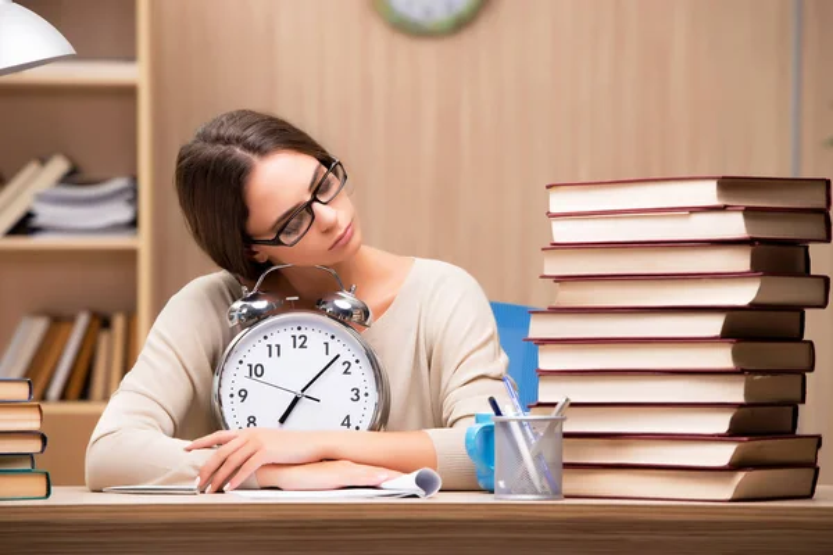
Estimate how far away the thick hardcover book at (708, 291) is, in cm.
297.4
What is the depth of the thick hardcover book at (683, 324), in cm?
297.6
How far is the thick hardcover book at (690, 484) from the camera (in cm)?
293.0
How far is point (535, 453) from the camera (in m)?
2.92
